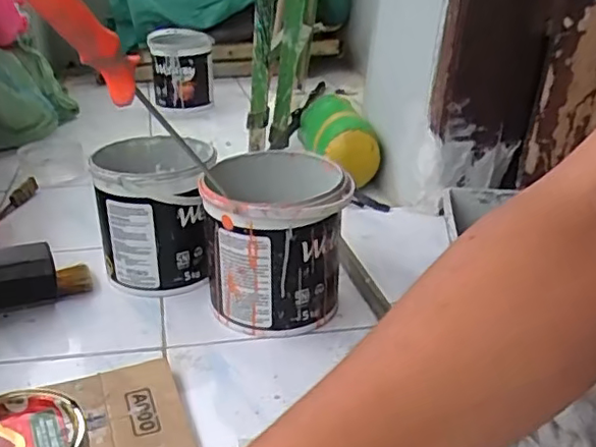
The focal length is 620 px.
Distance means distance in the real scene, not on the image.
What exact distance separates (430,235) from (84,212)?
0.671 metres

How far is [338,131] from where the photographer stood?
4.046 ft

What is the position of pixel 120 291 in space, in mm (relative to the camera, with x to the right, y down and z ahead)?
(-257, 99, 863)

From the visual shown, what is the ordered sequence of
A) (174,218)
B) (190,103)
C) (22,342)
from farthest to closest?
(190,103), (174,218), (22,342)

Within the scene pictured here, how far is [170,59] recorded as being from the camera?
1.803 metres

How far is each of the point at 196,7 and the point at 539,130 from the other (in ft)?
5.115

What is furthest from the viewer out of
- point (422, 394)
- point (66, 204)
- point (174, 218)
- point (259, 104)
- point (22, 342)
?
point (259, 104)

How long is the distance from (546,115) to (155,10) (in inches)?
63.80

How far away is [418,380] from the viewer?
0.800 feet

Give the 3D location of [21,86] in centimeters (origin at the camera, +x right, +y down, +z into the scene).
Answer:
(-68.2, -34.0, 148.4)

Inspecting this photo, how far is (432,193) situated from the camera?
1079 millimetres

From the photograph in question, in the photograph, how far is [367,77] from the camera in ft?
8.076

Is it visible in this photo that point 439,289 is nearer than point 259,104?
Yes

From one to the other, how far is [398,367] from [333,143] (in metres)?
0.987

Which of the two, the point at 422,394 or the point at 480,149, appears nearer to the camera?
the point at 422,394

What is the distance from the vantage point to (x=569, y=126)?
106.0cm

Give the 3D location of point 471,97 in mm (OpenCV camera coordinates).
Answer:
(268, -196, 1042)

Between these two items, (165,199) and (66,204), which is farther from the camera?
(66,204)

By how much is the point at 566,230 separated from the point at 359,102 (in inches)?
74.04

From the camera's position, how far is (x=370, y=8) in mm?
2748

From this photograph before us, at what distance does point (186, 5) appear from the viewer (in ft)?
7.326

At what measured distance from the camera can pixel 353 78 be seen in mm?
2428

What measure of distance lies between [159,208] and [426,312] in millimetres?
601
